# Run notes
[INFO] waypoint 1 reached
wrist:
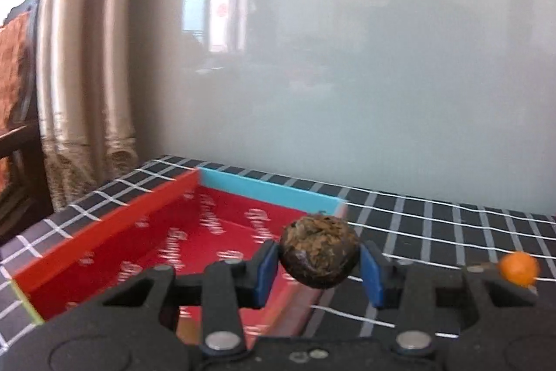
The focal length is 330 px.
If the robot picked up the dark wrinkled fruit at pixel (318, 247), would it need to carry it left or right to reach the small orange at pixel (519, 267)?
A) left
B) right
B
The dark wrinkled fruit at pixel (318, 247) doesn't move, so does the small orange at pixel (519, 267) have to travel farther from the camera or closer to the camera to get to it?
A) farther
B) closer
B
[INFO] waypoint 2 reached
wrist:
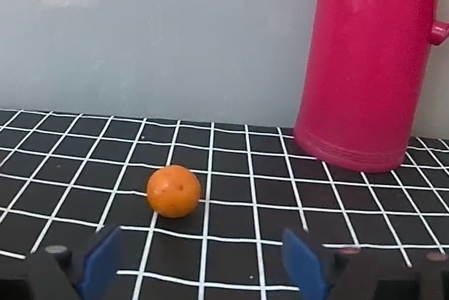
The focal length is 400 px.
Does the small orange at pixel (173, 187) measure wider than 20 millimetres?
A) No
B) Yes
B
